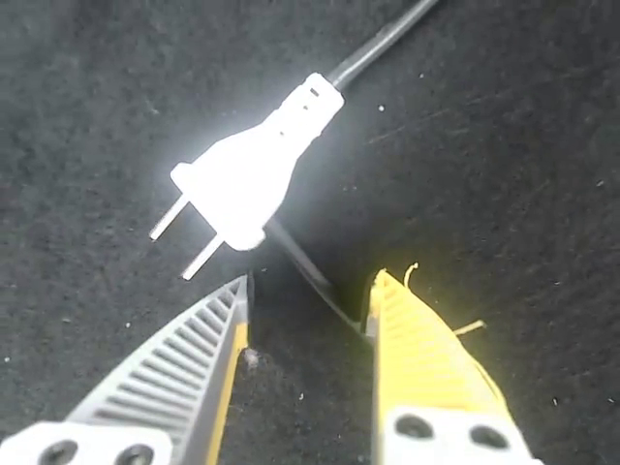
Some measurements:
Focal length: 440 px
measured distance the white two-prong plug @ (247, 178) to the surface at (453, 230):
2.2 in
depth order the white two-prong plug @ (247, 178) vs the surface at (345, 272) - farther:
the surface at (345, 272)
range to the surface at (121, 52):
3.8 in
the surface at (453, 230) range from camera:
4.6 in
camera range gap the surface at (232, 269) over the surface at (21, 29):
0.9 in
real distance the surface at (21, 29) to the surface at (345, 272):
3.7 in
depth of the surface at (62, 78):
3.9 in
